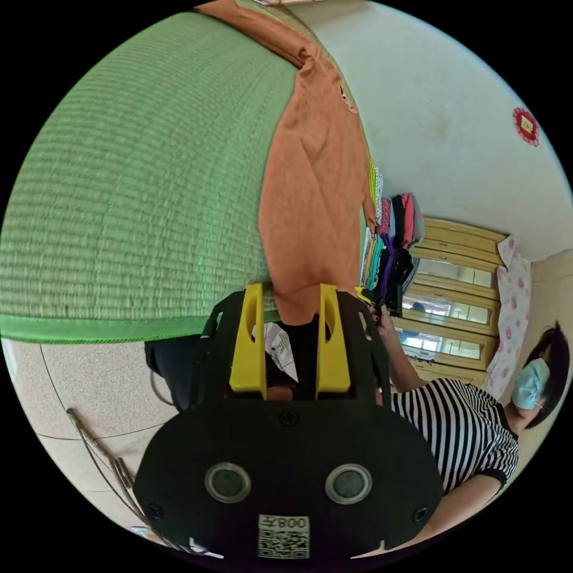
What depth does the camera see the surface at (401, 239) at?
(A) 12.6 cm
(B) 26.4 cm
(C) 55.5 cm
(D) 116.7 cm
D
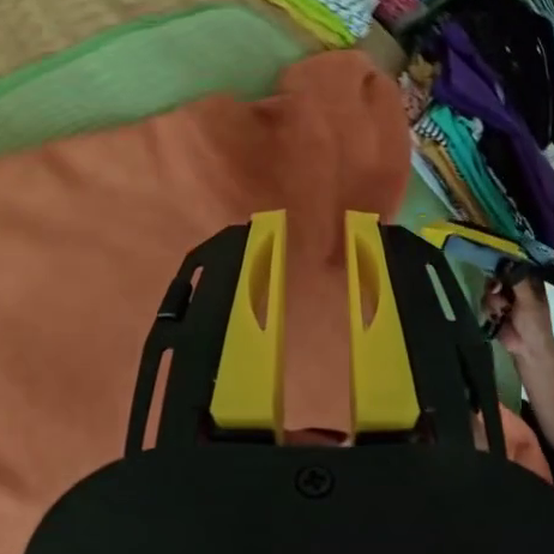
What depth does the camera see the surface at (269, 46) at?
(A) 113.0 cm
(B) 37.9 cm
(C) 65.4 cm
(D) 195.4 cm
B
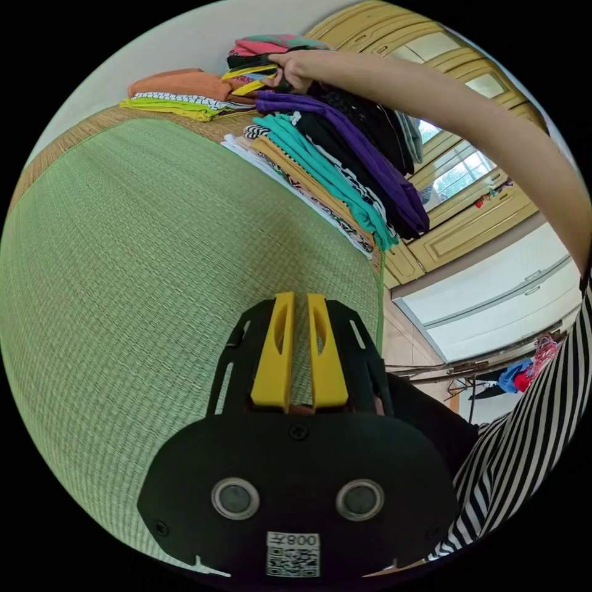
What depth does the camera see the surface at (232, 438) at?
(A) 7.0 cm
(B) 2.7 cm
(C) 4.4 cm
C
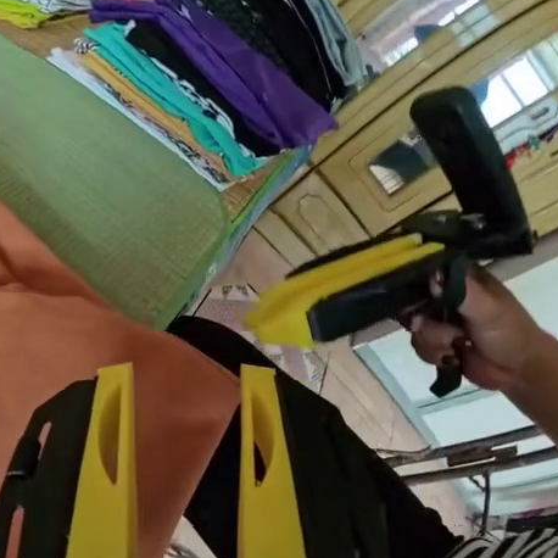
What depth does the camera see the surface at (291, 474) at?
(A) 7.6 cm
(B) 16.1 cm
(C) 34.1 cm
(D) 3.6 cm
A
